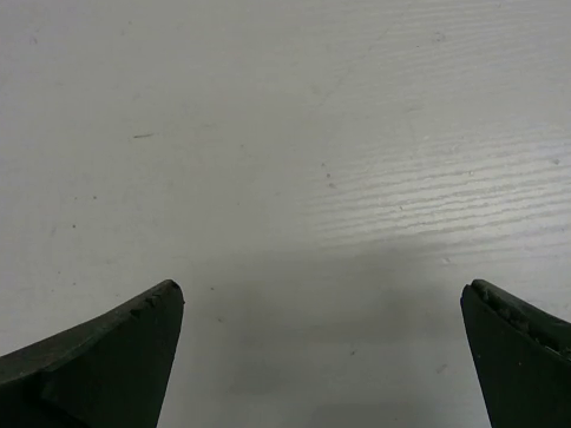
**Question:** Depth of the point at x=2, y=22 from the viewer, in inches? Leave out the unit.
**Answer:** 10.2

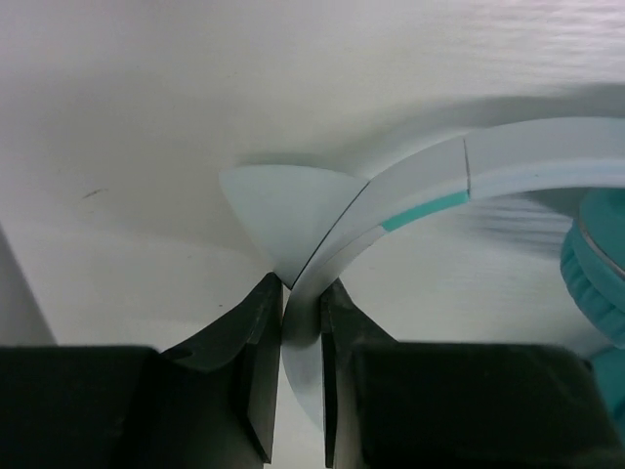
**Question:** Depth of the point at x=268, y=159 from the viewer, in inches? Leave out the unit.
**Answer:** 5.6

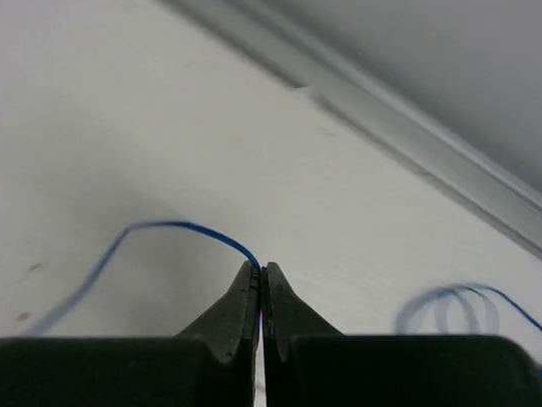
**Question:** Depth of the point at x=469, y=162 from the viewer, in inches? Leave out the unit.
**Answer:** 11.6

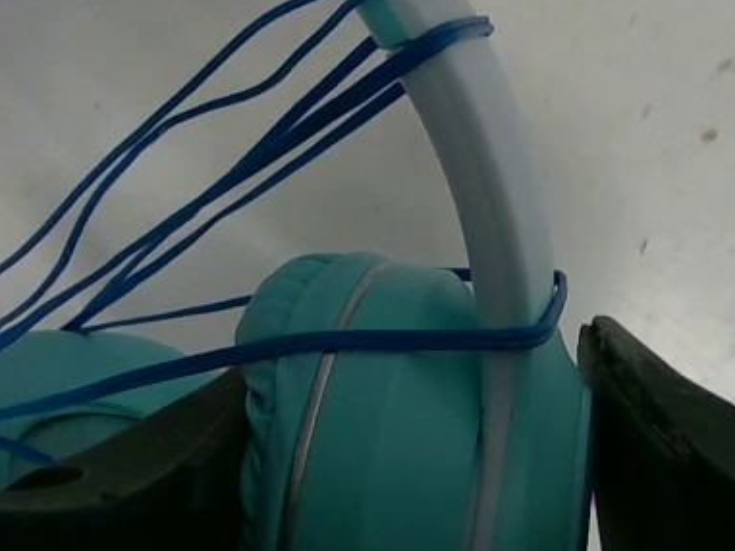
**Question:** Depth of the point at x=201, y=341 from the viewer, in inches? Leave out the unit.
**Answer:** 12.2

